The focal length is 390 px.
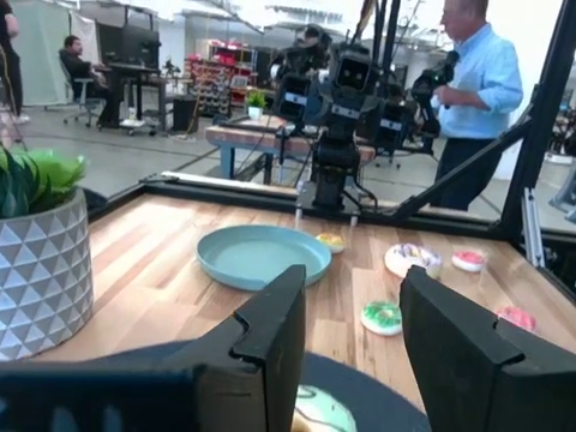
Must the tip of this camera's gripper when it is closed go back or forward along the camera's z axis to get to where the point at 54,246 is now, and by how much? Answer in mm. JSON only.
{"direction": "forward", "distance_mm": 230}

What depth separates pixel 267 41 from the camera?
452.2cm

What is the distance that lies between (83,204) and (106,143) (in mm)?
4744

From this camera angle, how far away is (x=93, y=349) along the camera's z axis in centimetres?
36.5

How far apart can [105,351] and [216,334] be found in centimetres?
35.0

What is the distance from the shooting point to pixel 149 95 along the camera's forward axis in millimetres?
5012

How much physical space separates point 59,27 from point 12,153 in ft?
17.991

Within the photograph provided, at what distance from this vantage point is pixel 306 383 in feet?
1.111

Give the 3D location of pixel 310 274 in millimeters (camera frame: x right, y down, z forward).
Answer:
(32, 80, 536)

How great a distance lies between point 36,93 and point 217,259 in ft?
17.672

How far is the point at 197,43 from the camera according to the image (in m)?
4.739

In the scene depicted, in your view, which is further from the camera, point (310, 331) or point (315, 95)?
point (315, 95)

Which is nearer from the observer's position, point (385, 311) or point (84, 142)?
point (385, 311)

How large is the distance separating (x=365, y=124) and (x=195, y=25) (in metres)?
4.788

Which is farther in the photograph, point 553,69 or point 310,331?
point 553,69

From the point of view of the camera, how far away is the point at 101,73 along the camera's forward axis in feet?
15.840

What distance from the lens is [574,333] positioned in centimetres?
44.7

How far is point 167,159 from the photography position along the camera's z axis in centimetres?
420.2

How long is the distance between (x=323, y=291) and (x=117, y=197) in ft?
1.414

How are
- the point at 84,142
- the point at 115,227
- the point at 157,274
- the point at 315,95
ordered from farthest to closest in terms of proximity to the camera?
the point at 84,142
the point at 115,227
the point at 315,95
the point at 157,274

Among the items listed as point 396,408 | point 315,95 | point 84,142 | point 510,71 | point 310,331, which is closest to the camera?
point 396,408

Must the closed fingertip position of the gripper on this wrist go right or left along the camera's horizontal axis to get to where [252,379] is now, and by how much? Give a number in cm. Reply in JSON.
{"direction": "left", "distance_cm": 2.5}

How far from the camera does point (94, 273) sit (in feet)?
1.627

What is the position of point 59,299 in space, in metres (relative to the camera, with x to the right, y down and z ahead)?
(-0.198, 0.073, 0.355)

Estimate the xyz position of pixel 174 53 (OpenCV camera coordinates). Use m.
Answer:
(-1.347, -1.952, 4.812)

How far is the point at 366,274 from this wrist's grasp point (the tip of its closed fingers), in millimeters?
469

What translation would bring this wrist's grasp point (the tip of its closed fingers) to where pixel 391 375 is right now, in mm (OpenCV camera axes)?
(78, 131, 251)
